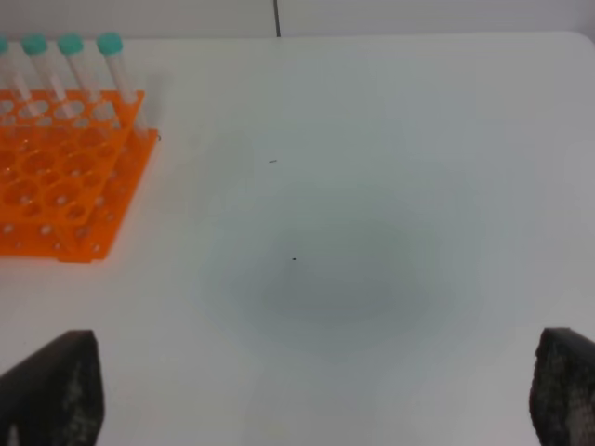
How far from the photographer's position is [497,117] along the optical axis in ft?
1.499

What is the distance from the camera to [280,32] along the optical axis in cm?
54.5

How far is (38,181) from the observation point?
364 millimetres

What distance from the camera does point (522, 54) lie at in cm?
51.9

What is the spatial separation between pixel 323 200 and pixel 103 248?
148 millimetres

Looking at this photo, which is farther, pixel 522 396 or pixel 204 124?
pixel 204 124

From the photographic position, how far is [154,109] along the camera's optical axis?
45.9 centimetres

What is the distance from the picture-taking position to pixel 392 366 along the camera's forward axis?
0.311m

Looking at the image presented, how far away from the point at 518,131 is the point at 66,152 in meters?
0.336

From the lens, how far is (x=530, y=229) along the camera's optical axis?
1.243 feet

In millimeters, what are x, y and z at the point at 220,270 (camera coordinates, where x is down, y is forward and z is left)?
(29, 353, 49)

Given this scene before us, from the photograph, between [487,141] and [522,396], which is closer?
[522,396]

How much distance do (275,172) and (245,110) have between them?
0.077m

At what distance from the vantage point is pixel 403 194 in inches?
15.67

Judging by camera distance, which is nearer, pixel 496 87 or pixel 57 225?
pixel 57 225

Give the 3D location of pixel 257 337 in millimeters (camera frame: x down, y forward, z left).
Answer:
(65, 322, 24)

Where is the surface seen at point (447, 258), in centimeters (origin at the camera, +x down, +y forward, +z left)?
(2.2, 36.1, -9.4)

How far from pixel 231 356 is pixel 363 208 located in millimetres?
139

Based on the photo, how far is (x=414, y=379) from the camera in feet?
1.005

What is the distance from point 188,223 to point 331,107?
16.2 centimetres

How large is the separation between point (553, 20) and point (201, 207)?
386 mm
